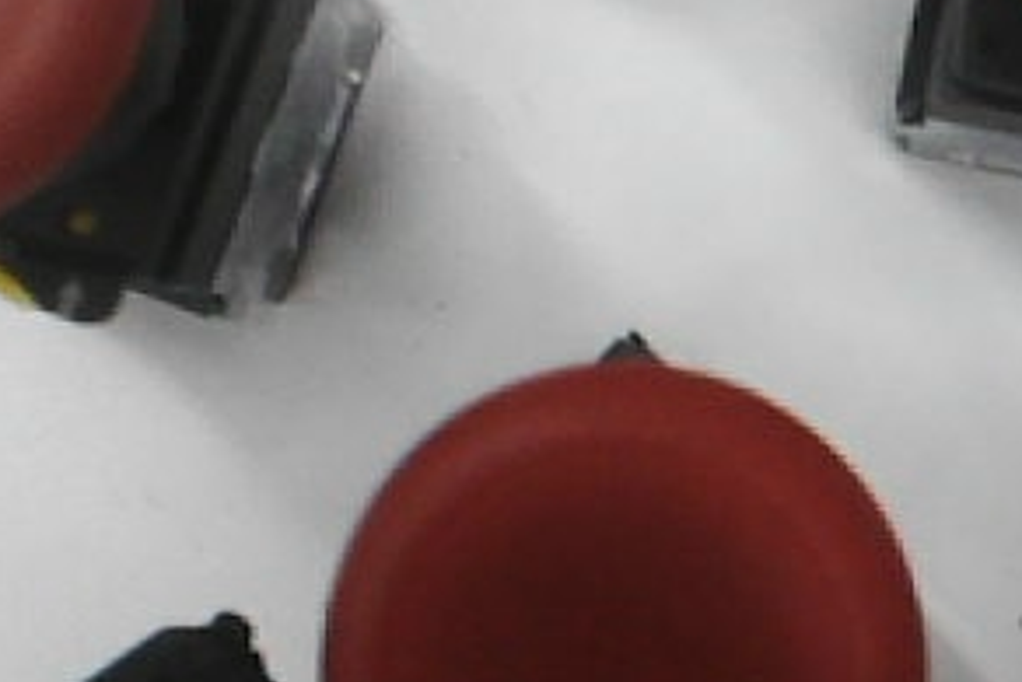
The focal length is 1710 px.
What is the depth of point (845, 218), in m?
0.18
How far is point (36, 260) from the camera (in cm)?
14.2
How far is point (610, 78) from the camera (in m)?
0.18
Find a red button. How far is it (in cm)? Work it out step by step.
Position in the image: (628, 648)
Edges: (327, 673), (922, 673)
Apparent size = 922 − 327 = 595 px
True size ≈ 3.7 cm
Distance from the camera = focal length × true size ÷ apparent size = 1710 × 3.7 ÷ 595 = 10.6 cm
